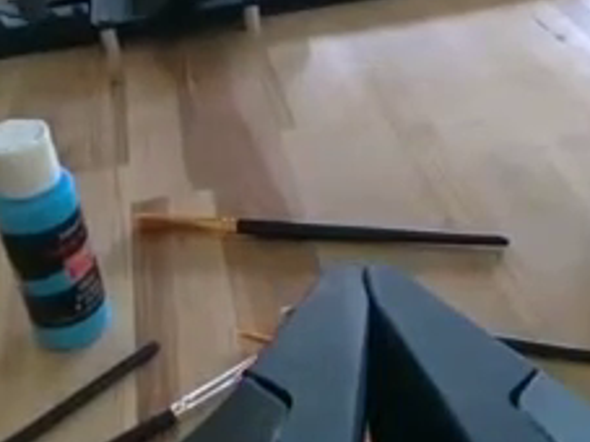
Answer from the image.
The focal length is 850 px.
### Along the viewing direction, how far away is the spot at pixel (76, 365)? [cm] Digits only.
35.9

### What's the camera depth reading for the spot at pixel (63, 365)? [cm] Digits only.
35.9

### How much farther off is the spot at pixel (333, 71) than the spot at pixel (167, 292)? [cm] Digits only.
16.3

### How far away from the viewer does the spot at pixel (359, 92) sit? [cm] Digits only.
52.7

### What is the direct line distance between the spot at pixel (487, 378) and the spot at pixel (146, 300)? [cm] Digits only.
32.6

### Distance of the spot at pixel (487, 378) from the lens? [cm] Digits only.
7.3

